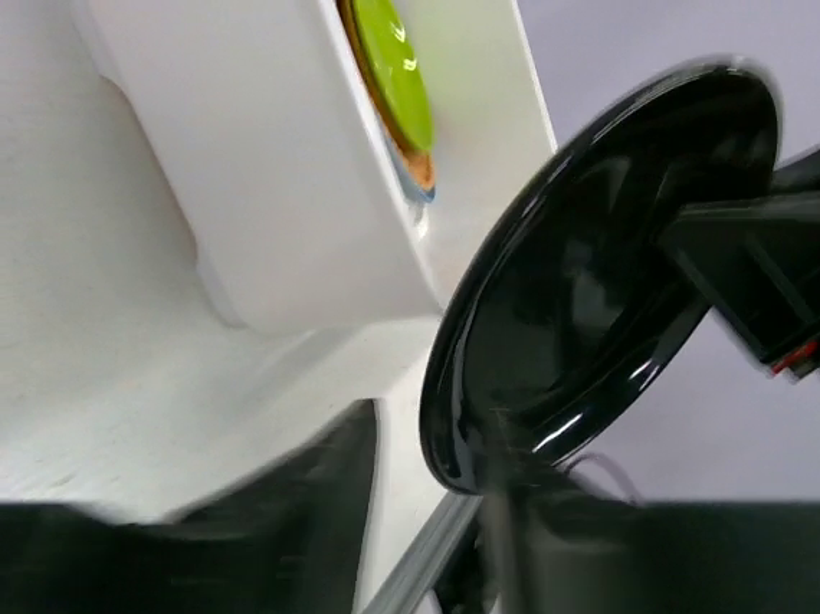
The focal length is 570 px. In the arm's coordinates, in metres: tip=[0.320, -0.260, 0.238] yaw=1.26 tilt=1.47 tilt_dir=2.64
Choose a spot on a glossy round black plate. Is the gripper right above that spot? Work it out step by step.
Glossy round black plate: pixel (570, 312)
Where the gripper would land: (3, 496)
Gap right in the image ≈ 0.063 m
Gap up in the image ≈ 0.057 m
Image right, in the arm's axes = (cos(yaw), sin(yaw)) = (cos(1.26), sin(1.26)) = (0.306, 0.952)
Image up, in the arm's axes = (-sin(yaw), cos(yaw)) = (-0.952, 0.306)
Move = gap right * image right + gap up * image up = 0.063 * (0.306, 0.952) + 0.057 * (-0.952, 0.306) = (-0.035, 0.077) m
Goal = tip + move = (0.320, -0.260) + (-0.035, 0.077) = (0.285, -0.183) m
Length of the move = sqrt((-0.035)^2 + 0.077^2) = 0.085 m
Lined up (within 0.02 m)? 0.085 >= 0.02, so no
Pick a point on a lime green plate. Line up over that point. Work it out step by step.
Lime green plate: pixel (389, 49)
Where the gripper would land: (3, 496)
Gap right in the image ≈ 0.112 m
Gap up in the image ≈ 0.372 m
Image right, in the arm's axes = (cos(yaw), sin(yaw)) = (cos(1.26), sin(1.26)) = (0.306, 0.952)
Image up, in the arm's axes = (-sin(yaw), cos(yaw)) = (-0.952, 0.306)
Move = gap right * image right + gap up * image up = 0.112 * (0.306, 0.952) + 0.372 * (-0.952, 0.306) = (-0.320, 0.220) m
Goal = tip + move = (0.320, -0.260) + (-0.320, 0.220) = (0.000, -0.040) m
Length of the move = sqrt((-0.320)^2 + 0.220^2) = 0.388 m
Lined up already (within 0.02 m)? 0.388 >= 0.02, so no
